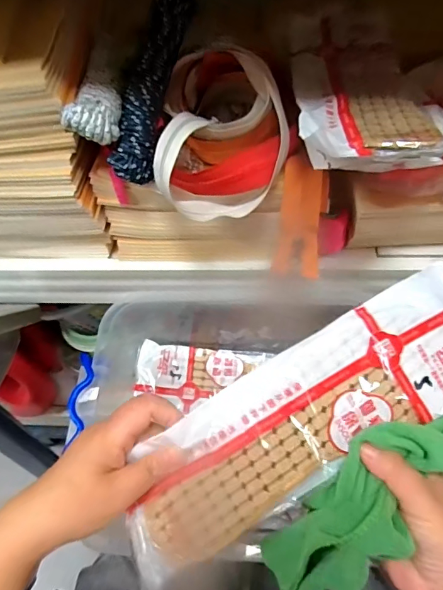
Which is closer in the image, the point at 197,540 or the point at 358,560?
the point at 358,560

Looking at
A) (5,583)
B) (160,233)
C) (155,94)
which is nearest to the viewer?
(5,583)

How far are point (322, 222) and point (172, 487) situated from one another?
274 mm

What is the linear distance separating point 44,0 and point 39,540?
0.428 metres

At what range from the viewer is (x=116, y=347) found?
0.558m

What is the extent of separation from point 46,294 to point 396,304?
370 mm

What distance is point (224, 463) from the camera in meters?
0.331

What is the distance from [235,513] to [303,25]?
0.480m

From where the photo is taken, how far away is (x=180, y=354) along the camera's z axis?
56.3 cm

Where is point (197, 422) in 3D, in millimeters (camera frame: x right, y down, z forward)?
(-18, 94, 333)

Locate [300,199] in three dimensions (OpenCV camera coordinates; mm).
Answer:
(66, -80, 377)

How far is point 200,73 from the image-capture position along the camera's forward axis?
15.06 inches

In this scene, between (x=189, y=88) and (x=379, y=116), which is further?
(x=189, y=88)

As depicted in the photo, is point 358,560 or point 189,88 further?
point 189,88

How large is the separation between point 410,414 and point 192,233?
9.89 inches

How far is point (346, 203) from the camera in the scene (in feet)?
1.388

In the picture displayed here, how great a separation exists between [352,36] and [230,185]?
0.235 metres

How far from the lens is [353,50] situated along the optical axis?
1.451 ft

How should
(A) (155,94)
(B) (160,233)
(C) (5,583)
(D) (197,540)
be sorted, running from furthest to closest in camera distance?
(B) (160,233)
(A) (155,94)
(D) (197,540)
(C) (5,583)

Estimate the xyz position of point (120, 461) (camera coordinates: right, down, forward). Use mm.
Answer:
(-73, 120, 324)

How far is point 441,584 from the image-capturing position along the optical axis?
0.990ft

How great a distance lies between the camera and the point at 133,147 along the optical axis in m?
0.360

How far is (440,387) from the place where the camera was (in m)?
0.335
